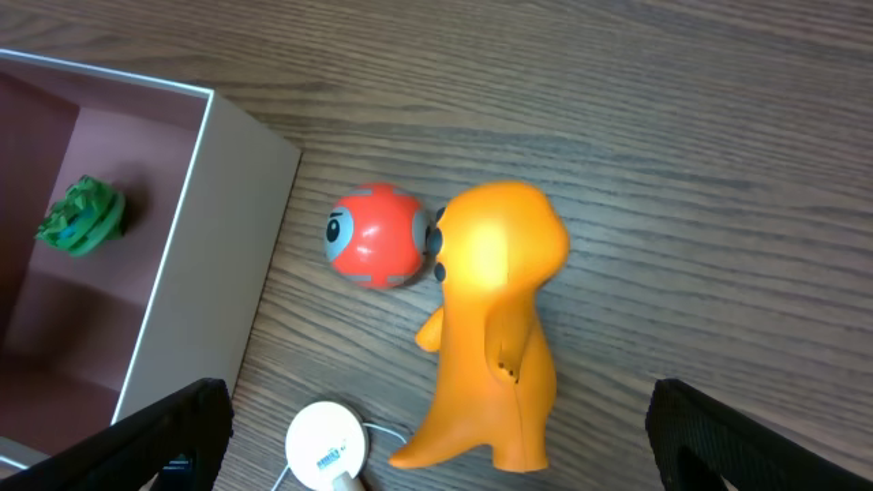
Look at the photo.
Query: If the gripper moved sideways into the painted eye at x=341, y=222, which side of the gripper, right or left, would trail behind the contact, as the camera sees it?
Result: Right
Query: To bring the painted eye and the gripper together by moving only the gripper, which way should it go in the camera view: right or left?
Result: Left
